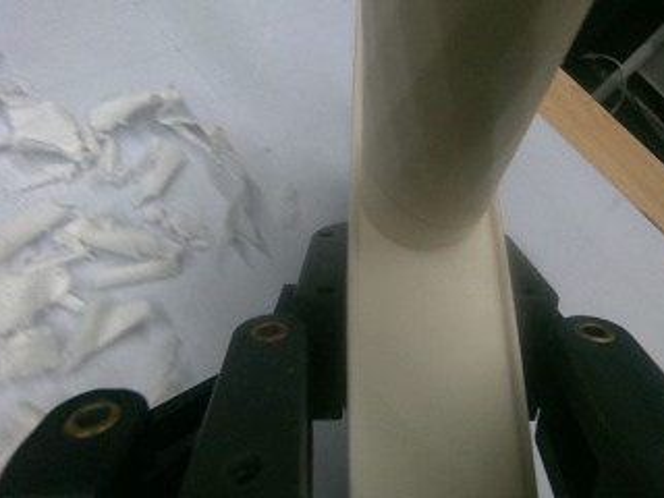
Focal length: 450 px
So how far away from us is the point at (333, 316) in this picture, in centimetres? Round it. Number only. 8
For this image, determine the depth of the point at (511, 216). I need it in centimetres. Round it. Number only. 20
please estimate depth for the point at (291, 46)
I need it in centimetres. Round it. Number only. 21
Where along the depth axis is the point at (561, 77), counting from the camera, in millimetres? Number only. 306
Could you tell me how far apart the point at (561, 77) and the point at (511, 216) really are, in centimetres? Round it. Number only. 17
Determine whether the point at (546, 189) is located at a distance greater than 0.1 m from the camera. yep
